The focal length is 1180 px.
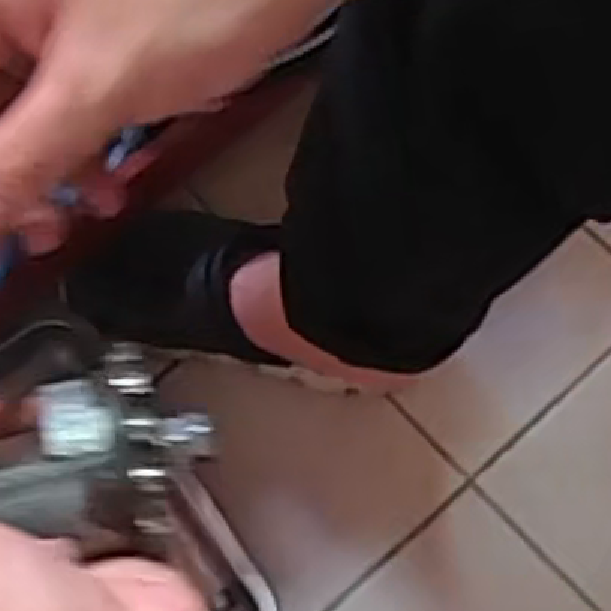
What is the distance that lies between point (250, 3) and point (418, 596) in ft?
1.928

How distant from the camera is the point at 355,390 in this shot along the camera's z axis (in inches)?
32.62

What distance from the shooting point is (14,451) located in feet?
1.088

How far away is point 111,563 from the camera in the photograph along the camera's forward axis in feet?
1.008

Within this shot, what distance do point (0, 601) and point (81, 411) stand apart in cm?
5.7

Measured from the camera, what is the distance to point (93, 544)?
1.011 ft

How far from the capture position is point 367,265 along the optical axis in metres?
0.566

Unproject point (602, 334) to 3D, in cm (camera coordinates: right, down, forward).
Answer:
(21.0, 2.0, 87.2)

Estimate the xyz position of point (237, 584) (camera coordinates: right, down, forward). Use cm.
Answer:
(-4.6, 18.1, 77.9)

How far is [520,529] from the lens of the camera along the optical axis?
81.7 centimetres

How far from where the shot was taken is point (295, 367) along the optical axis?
2.692 feet

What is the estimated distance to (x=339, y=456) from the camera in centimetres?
81.8

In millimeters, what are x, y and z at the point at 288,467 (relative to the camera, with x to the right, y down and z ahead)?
(-13, 109, 808)

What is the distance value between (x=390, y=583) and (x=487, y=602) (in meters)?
0.064

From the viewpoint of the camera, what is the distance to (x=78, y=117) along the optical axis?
28.2 cm
